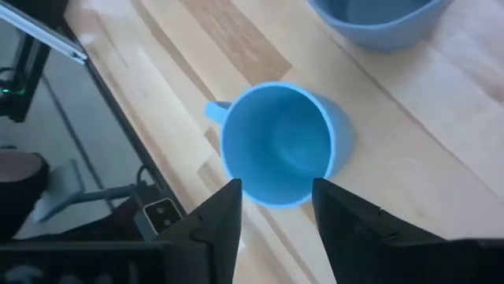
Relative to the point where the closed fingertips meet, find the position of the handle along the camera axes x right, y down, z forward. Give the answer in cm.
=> [-4.1, -4.7, 10.1]
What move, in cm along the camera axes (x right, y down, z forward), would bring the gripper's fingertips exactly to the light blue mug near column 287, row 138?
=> [2.5, -2.4, 15.3]
